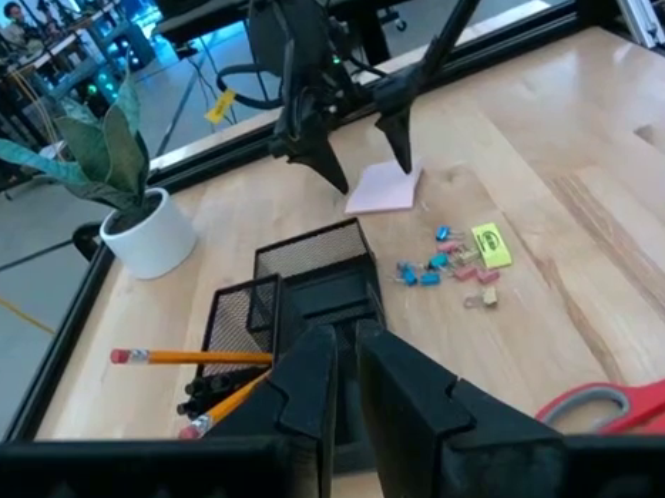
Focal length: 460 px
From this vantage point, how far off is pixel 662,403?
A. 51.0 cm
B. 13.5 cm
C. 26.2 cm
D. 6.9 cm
C
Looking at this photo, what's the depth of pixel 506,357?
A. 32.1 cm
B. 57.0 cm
A
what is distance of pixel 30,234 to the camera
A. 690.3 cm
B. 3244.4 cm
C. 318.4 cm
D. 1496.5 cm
C
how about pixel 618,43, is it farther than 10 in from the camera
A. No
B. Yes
B
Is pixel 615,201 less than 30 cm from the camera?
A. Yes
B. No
B
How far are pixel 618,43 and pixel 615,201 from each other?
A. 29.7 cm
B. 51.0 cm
A
